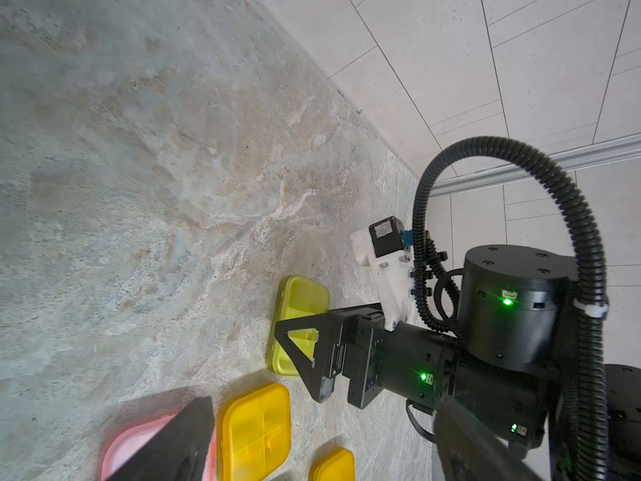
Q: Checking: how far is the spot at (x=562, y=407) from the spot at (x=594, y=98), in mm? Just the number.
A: 515
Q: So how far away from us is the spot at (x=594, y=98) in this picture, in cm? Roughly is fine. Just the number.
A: 43
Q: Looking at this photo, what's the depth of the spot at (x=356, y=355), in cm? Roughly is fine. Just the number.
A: 21
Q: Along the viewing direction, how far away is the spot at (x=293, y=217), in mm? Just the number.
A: 312
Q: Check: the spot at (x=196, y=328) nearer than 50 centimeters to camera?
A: Yes
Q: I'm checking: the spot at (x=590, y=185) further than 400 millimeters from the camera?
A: Yes
